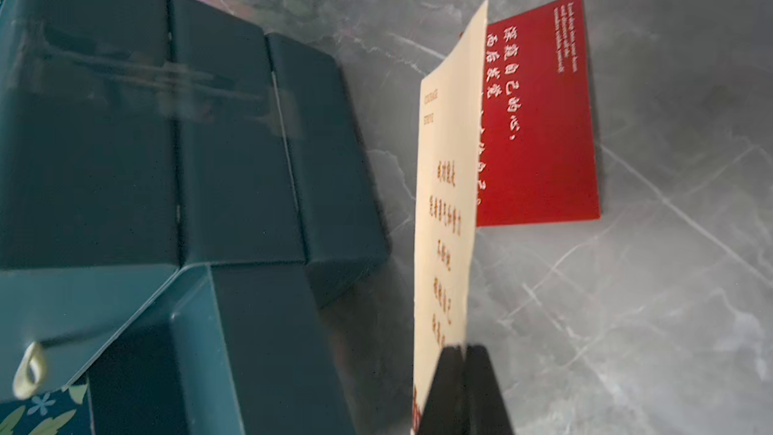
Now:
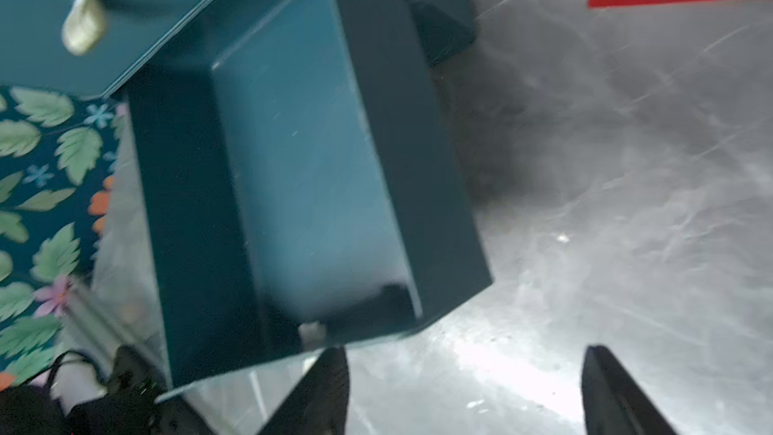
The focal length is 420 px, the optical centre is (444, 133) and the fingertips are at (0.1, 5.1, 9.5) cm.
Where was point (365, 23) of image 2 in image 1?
[254, 319]
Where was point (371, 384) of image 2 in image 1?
out of view
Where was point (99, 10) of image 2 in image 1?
[42, 353]
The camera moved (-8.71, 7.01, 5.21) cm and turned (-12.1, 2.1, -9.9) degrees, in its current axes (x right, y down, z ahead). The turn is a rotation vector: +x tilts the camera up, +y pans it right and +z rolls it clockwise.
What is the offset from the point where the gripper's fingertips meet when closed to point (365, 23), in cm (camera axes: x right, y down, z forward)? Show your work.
Match in image 1: (254, 319)
Lens distortion: small, but non-square pixels can throw off triangulation
Estimated depth ≈ 18.1 cm
Right of the camera ≈ -3.4 cm
Down from the camera ≈ -4.4 cm
Offset = (right, down, depth) - fingertips = (-3.4, -4.4, 18.1) - (0.1, 5.1, 9.5) = (-3.5, -9.5, 8.6) cm
Between the fingers? no
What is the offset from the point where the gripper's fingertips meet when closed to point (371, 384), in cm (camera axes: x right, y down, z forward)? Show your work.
Match in image 1: out of view, so can't triangulate
Estimated depth ≈ 30.2 cm
Right of the camera ≈ -5.3 cm
Down from the camera ≈ 16.9 cm
Offset = (right, down, depth) - fingertips = (-5.3, 16.9, 30.2) - (0.1, 5.1, 9.5) = (-5.4, 11.8, 20.7) cm
Between the fingers? no
